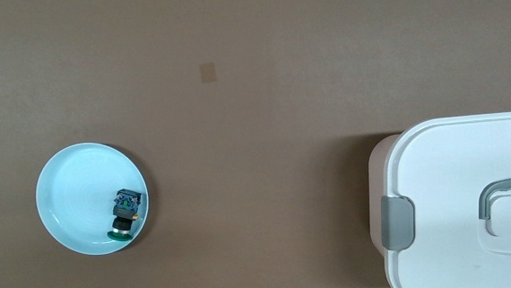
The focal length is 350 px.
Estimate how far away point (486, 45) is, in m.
0.520
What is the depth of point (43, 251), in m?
0.594
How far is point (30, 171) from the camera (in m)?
0.576
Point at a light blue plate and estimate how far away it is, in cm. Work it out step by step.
Location: (80, 180)
Edges: (54, 237), (130, 161)
Span in pixels = sqrt((130 - 54)**2 + (237 - 161)**2) = 107 px
Real span ~ 18.3 cm
Depth = focal length * real span / span in pixels = 350 * 18.3 / 107 = 59.9 cm
